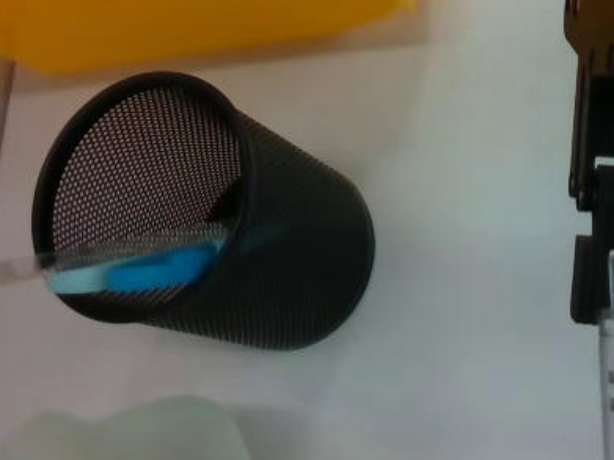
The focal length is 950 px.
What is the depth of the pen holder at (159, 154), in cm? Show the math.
Physical span ≈ 12.7 cm
Edges: (38, 180), (373, 236)
Apparent span = √((373 − 38)² + (236 − 180)²) = 340 px
Depth = focal length × physical span / apparent span = 950 × 12.7 / 340 = 35.5 cm
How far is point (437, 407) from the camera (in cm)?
36.0
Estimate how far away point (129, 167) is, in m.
0.352
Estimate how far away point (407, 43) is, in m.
0.411
